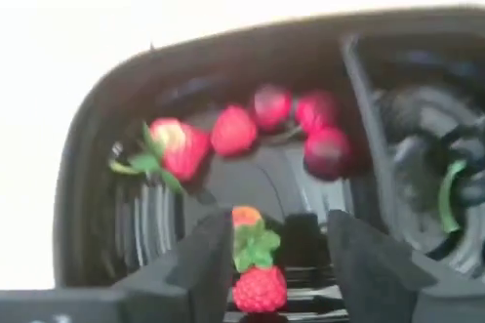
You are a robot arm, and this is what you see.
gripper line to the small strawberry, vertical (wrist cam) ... 4.7 cm down
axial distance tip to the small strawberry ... 2.8 cm
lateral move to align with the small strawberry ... 1.0 cm left
